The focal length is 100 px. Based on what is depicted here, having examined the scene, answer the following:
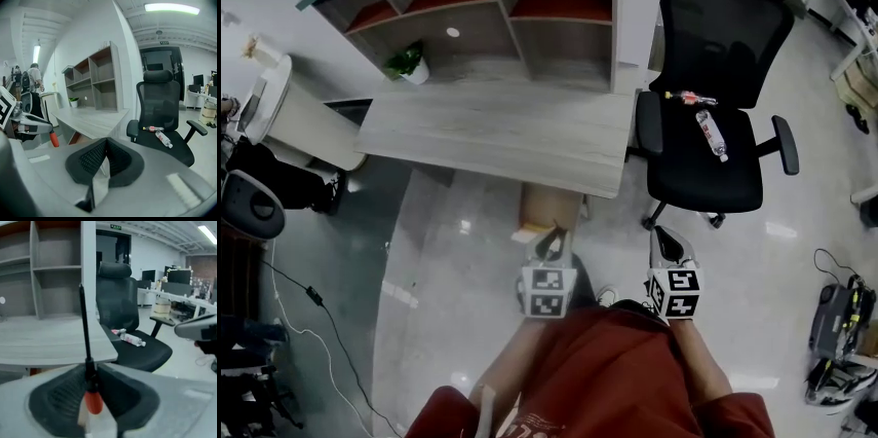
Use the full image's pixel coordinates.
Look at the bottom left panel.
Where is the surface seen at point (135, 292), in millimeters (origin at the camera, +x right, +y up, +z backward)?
(292, 375, -990)

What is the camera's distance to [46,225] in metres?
0.283

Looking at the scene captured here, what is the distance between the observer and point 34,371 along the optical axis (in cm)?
29.7

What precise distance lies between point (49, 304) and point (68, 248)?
14.30 inches

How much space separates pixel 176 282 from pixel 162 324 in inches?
39.85

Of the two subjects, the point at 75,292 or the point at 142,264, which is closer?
the point at 75,292

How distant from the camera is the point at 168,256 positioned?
10.528 ft

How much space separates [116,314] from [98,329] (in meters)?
0.542

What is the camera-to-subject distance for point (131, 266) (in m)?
2.955

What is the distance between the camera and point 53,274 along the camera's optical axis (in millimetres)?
460

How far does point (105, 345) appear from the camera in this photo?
0.331 meters

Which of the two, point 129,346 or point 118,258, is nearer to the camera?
point 129,346

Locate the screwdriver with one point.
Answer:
(95,402)

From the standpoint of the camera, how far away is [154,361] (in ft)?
2.209

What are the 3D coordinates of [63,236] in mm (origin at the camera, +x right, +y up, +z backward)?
(-235, 534, -375)

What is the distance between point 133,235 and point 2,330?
4110mm

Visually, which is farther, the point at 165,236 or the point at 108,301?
the point at 165,236

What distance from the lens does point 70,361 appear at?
248 millimetres
